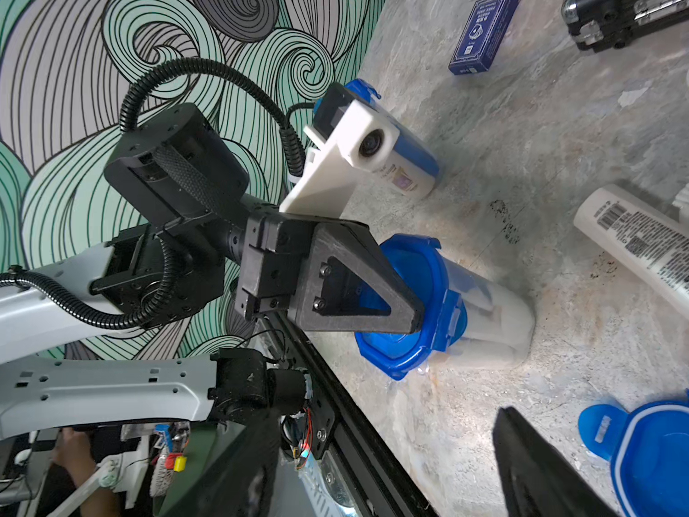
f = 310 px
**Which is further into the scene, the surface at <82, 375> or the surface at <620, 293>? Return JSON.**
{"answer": "surface at <82, 375>"}

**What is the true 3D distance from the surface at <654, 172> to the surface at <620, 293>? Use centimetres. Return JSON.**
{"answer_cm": 9.4}

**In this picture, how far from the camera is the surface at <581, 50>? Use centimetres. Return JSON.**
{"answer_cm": 26.7}

